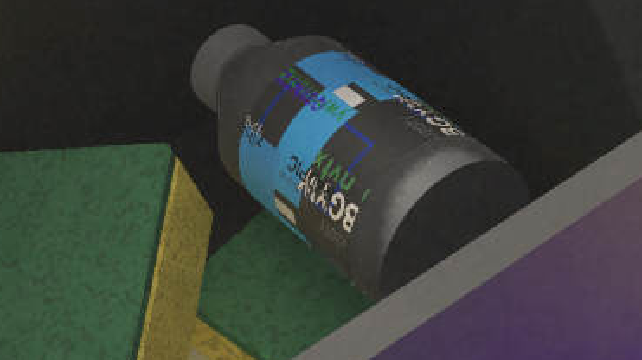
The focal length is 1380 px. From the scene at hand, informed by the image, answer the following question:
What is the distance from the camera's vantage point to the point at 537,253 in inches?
9.85

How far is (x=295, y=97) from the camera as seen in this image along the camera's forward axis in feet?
1.33

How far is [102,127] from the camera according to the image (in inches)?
19.22

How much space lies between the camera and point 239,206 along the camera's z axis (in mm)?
506

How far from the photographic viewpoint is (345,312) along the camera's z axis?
42.7 cm

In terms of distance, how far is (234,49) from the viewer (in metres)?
0.45

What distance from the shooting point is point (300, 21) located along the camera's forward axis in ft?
1.70
